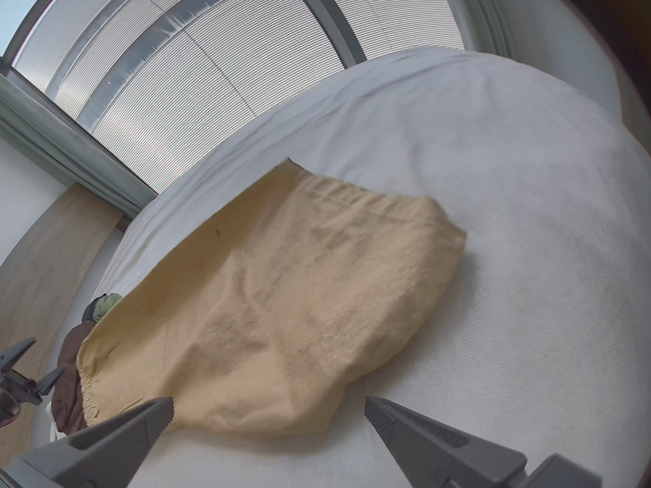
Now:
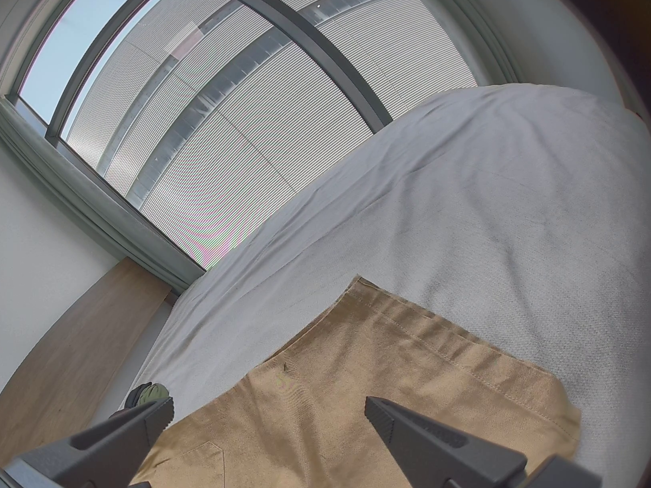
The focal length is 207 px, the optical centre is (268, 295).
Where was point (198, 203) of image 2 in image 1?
[154, 123]
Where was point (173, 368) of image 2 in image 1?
[127, 277]
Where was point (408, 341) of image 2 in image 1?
[320, 199]
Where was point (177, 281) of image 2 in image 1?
[130, 206]
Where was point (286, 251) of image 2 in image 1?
[238, 161]
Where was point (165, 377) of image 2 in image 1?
[120, 287]
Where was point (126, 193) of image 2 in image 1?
[78, 115]
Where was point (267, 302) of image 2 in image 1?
[214, 200]
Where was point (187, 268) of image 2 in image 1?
[140, 192]
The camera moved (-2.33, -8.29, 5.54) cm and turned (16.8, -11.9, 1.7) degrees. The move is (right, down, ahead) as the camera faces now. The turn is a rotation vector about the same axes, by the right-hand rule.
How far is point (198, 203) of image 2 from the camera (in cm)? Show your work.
Match in image 1: (154, 123)
Lens distortion: too large to triangulate
Estimated depth: about 115.1 cm
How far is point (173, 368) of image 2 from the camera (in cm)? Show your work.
Match in image 1: (127, 277)
Lens distortion: too large to triangulate
Estimated depth: about 55.6 cm
